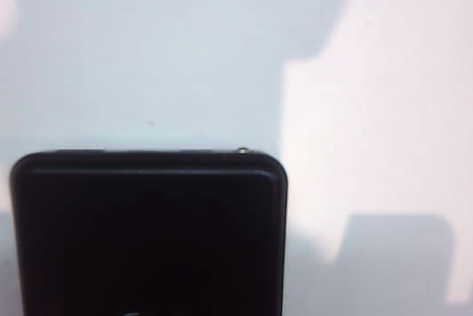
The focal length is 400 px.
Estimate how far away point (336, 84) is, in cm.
11.0
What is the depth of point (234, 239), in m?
0.10
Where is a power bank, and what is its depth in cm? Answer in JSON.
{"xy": [148, 266], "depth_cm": 10.5}
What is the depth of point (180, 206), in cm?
10.1
